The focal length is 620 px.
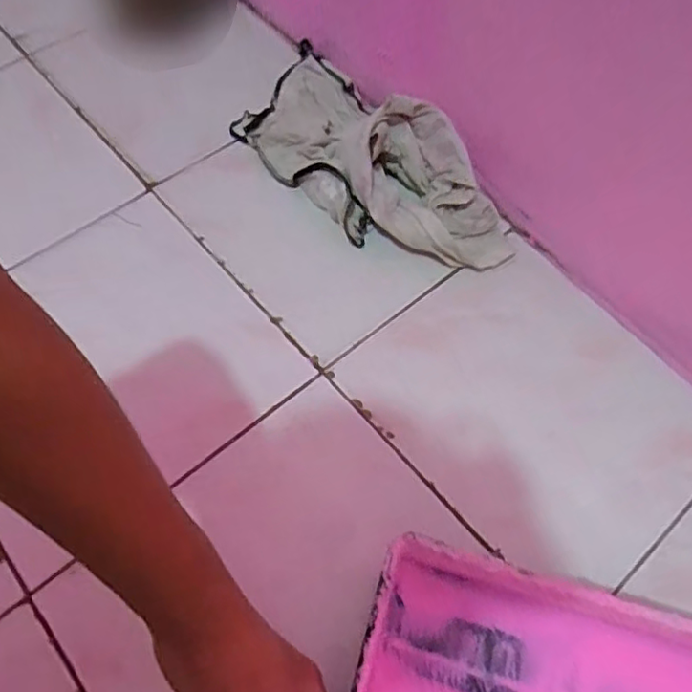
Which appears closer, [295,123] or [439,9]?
[295,123]

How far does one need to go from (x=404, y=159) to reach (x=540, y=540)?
0.398 m

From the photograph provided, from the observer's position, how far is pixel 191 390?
1.746 feet

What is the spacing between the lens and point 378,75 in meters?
0.898

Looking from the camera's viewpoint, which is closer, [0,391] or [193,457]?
[0,391]

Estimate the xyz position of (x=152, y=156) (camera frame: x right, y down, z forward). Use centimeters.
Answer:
(-32.6, -31.9, 103.5)

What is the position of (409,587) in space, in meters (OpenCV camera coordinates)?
(0.050, 0.189, 0.483)

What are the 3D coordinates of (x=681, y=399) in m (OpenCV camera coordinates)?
(0.316, 0.050, 0.578)

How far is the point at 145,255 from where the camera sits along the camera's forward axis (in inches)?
25.62

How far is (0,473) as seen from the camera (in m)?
0.252

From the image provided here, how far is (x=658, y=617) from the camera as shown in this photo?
40.7 centimetres

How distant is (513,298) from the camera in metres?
0.619

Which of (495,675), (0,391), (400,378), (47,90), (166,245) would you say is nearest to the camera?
(0,391)

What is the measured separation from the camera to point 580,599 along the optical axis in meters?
0.416

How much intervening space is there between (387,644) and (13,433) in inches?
13.25

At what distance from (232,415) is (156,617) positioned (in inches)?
9.20

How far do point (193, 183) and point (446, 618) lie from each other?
51.4 centimetres

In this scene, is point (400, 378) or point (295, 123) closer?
point (400, 378)

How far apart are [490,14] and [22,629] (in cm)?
89.3

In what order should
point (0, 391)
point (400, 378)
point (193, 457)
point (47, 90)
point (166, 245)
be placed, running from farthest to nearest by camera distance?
point (47, 90) > point (166, 245) > point (400, 378) > point (193, 457) > point (0, 391)

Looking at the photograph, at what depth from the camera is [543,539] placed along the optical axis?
1.727 feet

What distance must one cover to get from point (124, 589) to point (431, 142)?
50.9cm

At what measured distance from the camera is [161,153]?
40.82 inches
